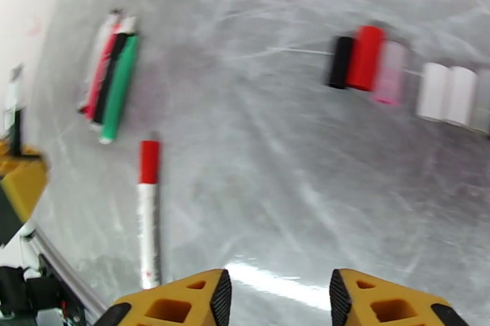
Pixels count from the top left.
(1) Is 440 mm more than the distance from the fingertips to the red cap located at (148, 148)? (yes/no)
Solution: yes
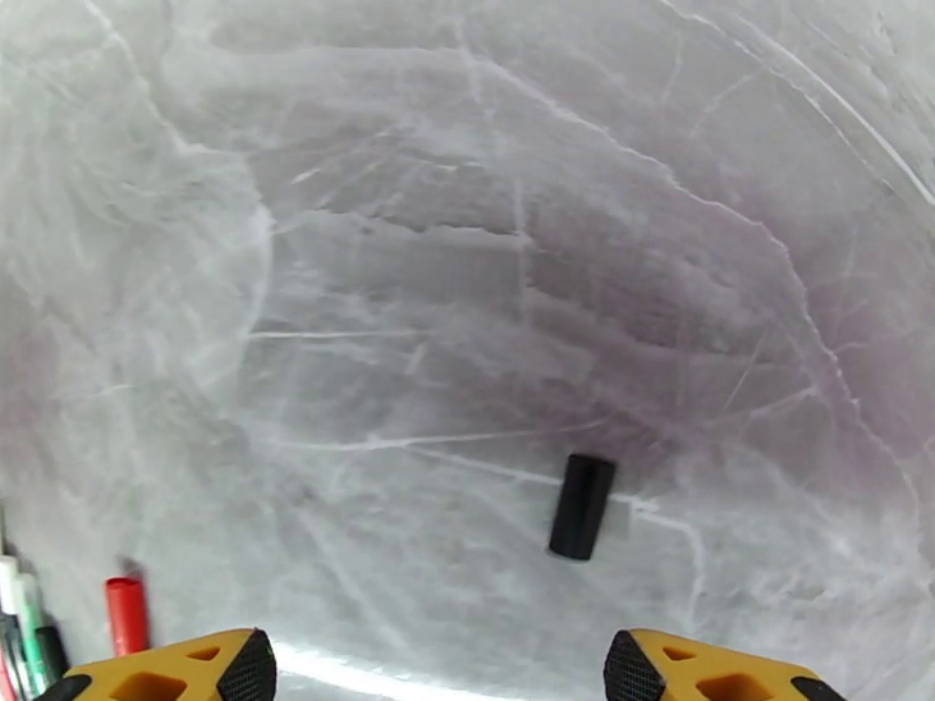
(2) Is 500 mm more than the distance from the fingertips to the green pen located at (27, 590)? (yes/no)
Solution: yes
